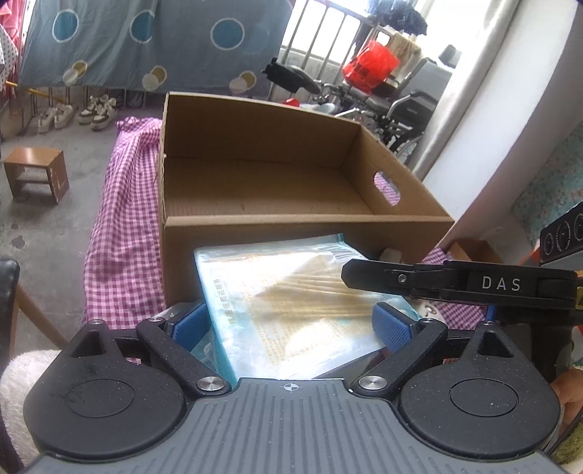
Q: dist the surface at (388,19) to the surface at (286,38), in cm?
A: 65.8 centimetres
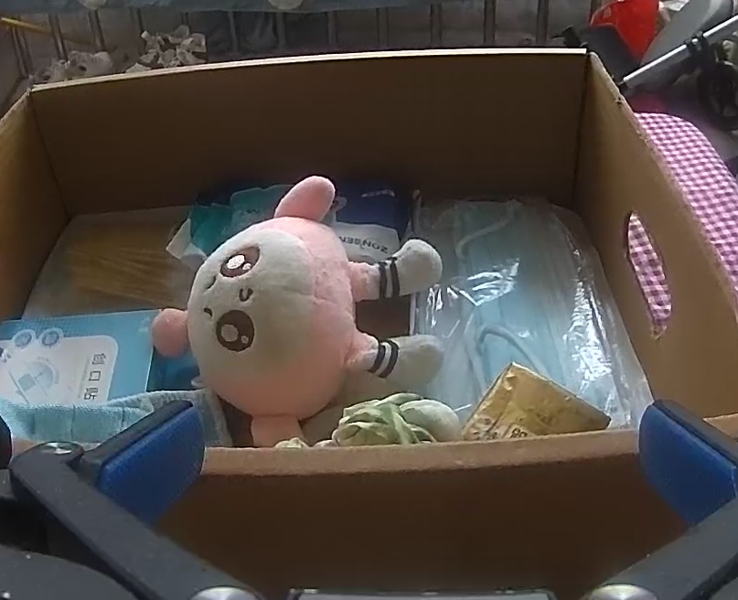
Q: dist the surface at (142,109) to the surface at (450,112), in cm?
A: 19.2 centimetres
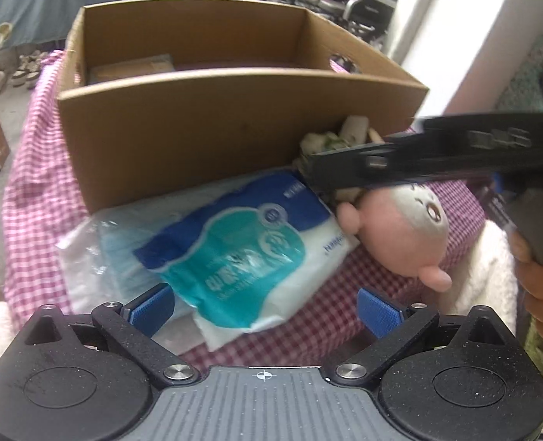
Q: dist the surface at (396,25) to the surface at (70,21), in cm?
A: 163.3 centimetres
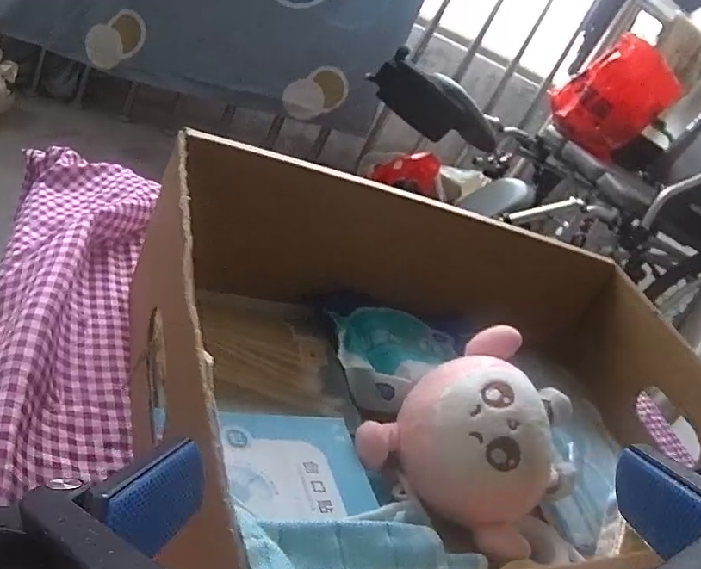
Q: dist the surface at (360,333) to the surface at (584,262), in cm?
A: 20.5 centimetres
